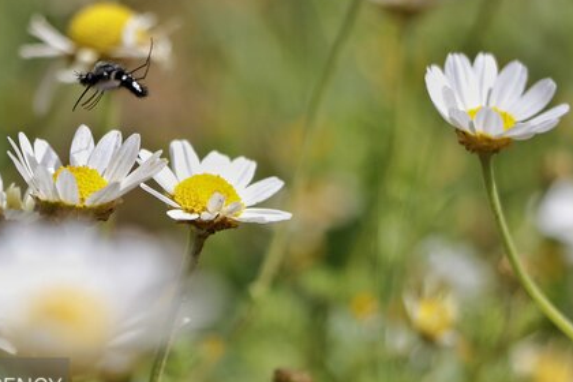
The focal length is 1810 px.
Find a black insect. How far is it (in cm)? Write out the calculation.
Position in the image: (112, 81)
Edges: (72, 105), (150, 63)
Apparent size = √((150 − 72)² + (105 − 63)²) = 89 px
Real size ≈ 1.3 cm
Distance = focal length × real size ÷ apparent size = 1810 × 1.3 ÷ 89 = 26.4 cm
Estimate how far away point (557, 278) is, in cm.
35.0
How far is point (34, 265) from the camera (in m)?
0.201
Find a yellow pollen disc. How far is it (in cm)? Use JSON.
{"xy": [71, 318], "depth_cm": 19.7}
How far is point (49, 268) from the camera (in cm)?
20.2
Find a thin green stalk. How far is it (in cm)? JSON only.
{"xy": [309, 135], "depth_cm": 28.9}
